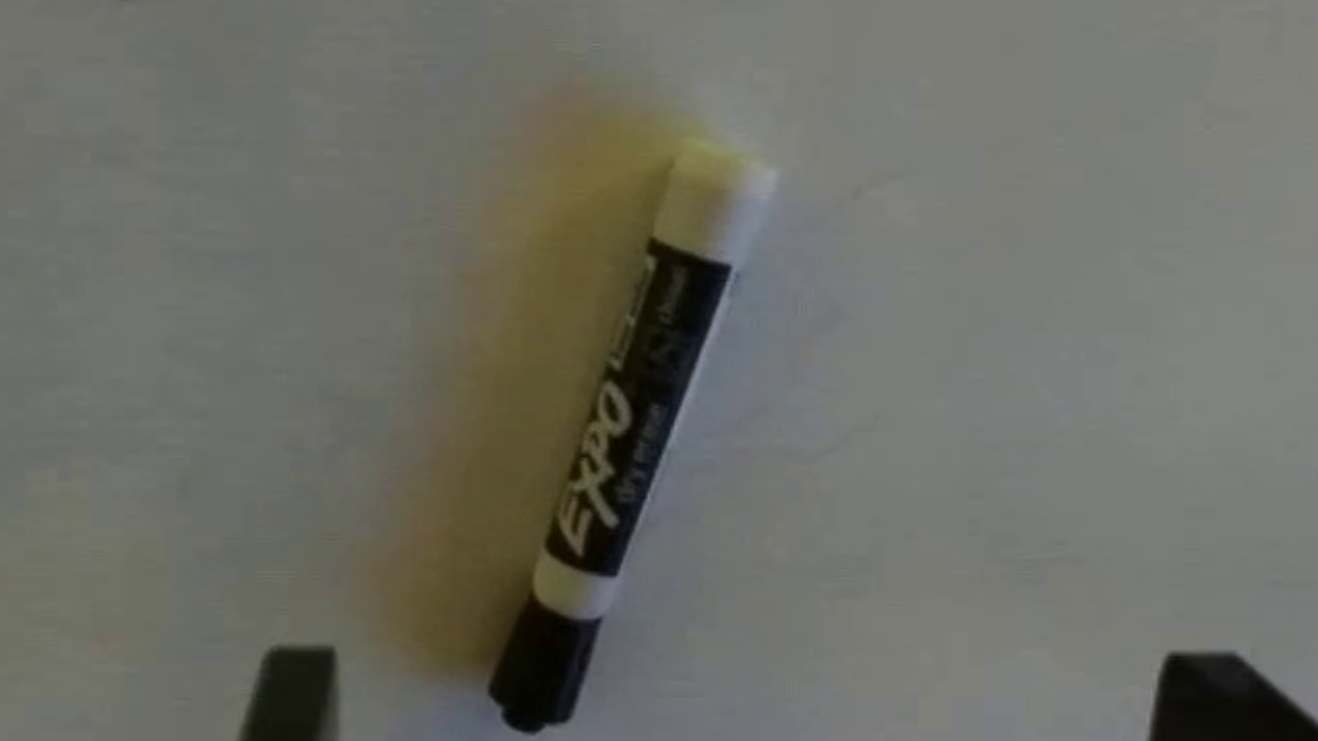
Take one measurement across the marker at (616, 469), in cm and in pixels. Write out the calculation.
Physical size ≈ 12.6 cm
Endpoints: (526, 730), (727, 152)
Size in pixels = √((727 - 526)² + (730 - 152)²) = 612 px
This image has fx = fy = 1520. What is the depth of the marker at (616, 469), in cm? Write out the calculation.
Distance from the camera = focal length · physical size / size in pixels = 1520 · 12.6 / 612 = 31.3 cm
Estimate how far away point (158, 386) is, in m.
0.289
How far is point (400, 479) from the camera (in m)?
0.305
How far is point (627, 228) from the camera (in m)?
0.291
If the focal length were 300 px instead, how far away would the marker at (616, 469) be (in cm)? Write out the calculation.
Distance from the camera = focal length · physical size / size in pixels = 300 · 12.6 / 612 = 6.2 cm
